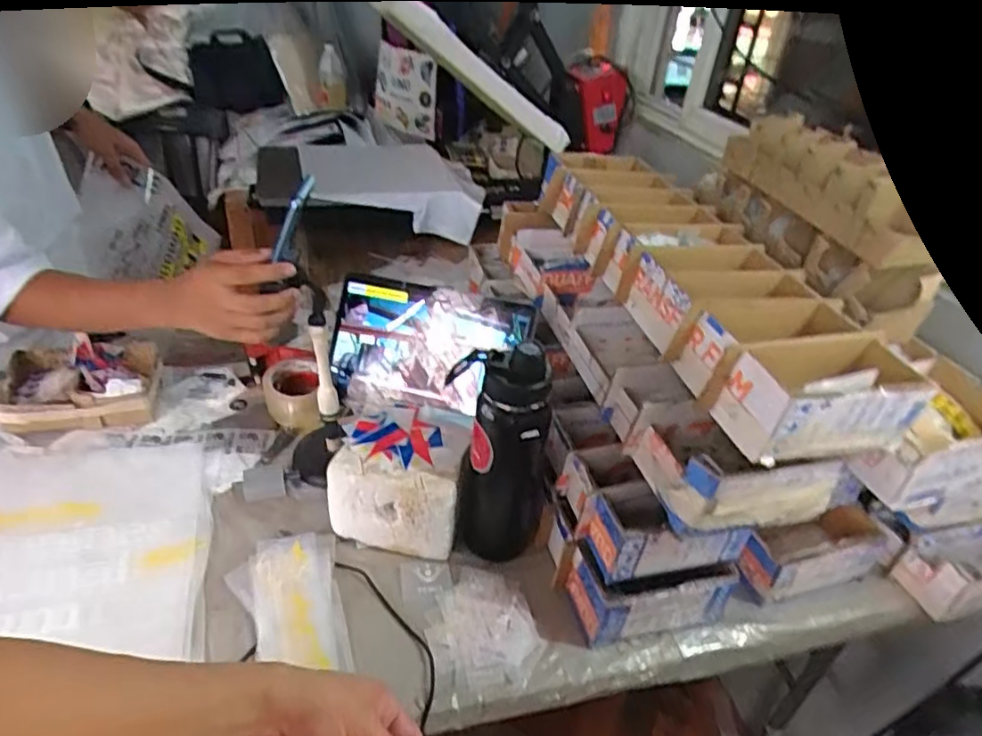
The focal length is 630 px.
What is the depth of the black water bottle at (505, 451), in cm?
69.3
